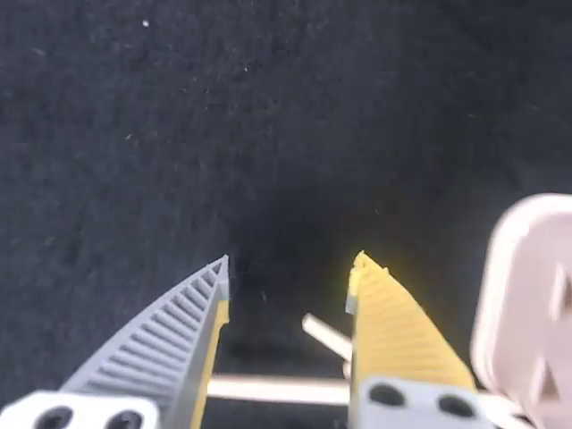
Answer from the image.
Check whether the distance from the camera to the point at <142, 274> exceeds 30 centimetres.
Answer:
No.
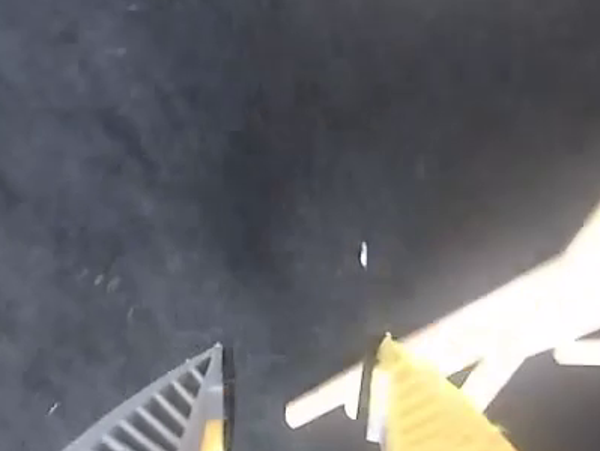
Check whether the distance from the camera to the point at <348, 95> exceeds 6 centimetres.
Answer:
Yes.
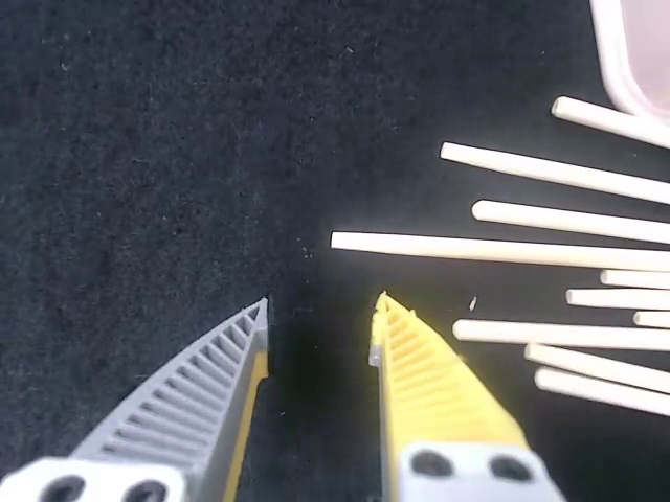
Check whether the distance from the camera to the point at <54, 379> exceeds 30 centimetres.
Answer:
No.
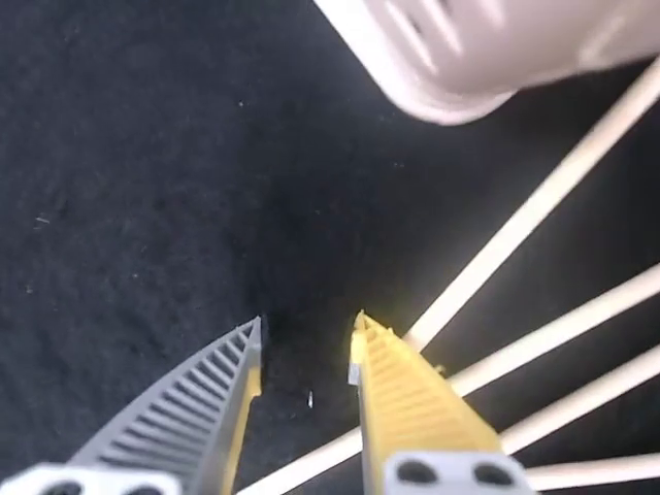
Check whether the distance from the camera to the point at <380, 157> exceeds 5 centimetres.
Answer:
Yes.
